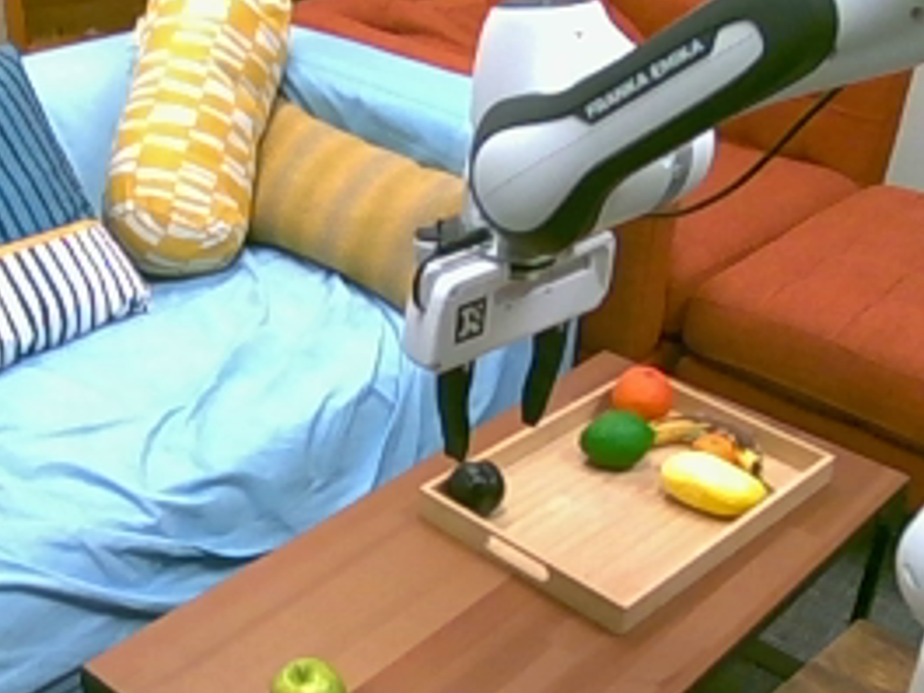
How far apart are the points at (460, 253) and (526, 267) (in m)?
0.055
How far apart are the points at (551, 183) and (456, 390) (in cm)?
25.1
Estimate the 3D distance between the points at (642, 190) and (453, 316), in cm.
17.6
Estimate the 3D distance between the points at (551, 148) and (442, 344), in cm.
20.9
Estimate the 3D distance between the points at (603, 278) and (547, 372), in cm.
8.8
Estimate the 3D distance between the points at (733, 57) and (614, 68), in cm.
7.4
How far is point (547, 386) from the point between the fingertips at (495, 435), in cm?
5.9
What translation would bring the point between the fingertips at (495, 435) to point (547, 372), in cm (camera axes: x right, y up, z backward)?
4.2, 5.1, 0.8
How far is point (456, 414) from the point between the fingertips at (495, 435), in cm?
6.9
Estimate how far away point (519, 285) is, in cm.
105.8
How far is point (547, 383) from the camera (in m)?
1.149
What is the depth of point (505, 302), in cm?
105.2
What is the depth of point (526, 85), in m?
0.949
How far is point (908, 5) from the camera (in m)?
0.729
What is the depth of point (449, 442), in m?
1.121
